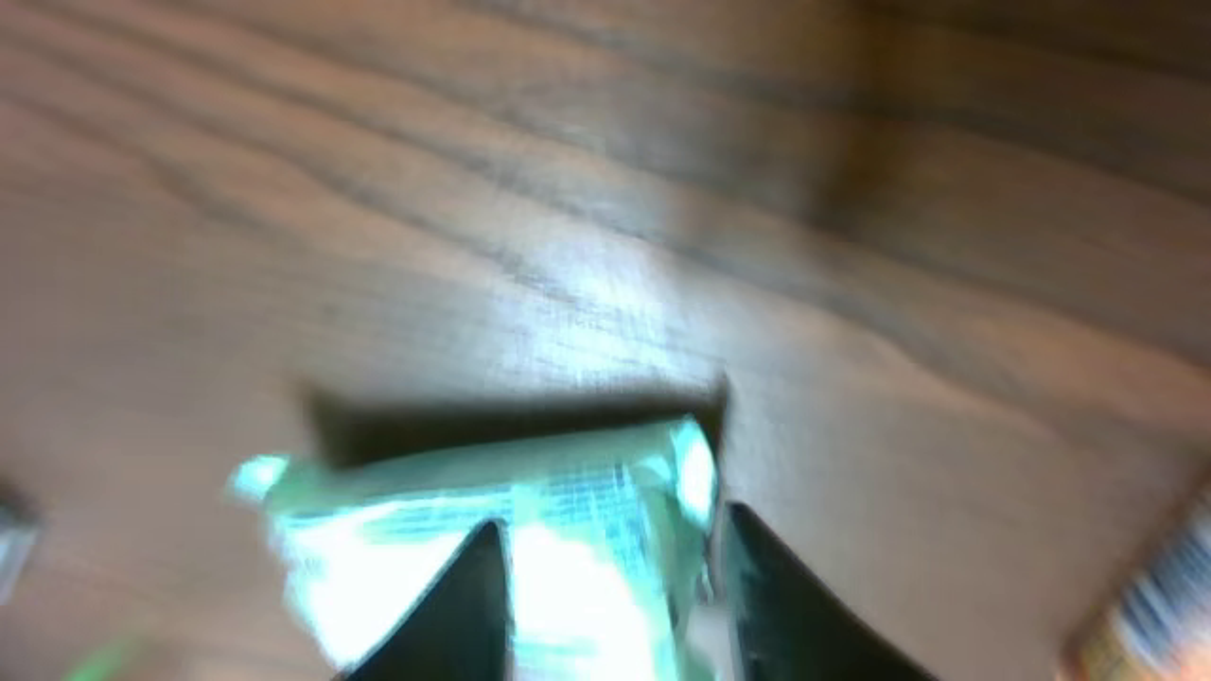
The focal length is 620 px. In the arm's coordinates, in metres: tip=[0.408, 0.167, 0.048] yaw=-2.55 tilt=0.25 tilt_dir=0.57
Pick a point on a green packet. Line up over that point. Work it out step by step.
Green packet: pixel (598, 498)
Going straight down, the gripper lands at: (660, 393)
Gap right in the picture: about -0.009 m
Gap up in the picture: about -0.018 m
Picture right, in the arm's axes = (cos(yaw), sin(yaw)) = (cos(-2.55), sin(-2.55)) = (-0.830, -0.558)
Picture up, in the arm's axes = (-sin(yaw), cos(yaw)) = (0.558, -0.830)
Move = gap right * picture right + gap up * picture up = -0.009 * (-0.830, -0.558) + (-0.018) * (0.558, -0.830) = (-0.003, 0.020) m
New position = tip + move = (0.408, 0.167) + (-0.003, 0.020) = (0.405, 0.187) m
Distance to move = sqrt((-0.003)^2 + 0.020^2) = 0.02022 m
Lined up already (within 0.02 m)? 0.02022 >= 0.02, so no
